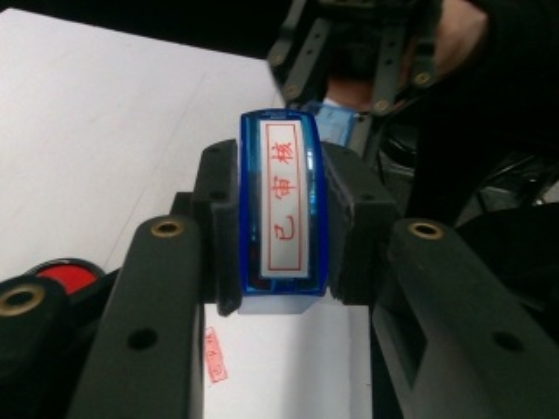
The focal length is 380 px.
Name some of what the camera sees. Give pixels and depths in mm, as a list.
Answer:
- blue stamp (283, 210): 96 mm

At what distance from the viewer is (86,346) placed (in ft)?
0.204

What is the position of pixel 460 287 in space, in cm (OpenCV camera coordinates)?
(2.9, 1.2, 6.3)

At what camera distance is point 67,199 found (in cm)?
30.4

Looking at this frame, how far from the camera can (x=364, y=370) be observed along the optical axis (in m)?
0.258

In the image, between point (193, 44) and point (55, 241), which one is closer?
point (55, 241)

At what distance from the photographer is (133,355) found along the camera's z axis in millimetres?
48

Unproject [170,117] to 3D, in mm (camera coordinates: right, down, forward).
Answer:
(-118, -99, 400)

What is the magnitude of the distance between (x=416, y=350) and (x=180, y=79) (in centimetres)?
44.5

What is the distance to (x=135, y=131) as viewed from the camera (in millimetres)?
374

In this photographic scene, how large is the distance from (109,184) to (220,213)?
0.917 ft

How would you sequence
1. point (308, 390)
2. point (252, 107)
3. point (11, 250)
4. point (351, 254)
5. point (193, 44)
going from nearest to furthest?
point (351, 254) → point (308, 390) → point (11, 250) → point (252, 107) → point (193, 44)

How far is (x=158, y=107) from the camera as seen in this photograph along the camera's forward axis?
408mm

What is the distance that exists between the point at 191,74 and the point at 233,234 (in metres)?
0.427

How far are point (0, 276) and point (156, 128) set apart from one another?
0.656 feet

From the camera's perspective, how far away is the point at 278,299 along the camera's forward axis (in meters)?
0.099

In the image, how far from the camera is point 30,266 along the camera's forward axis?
0.851ft

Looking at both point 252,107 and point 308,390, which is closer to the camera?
point 308,390
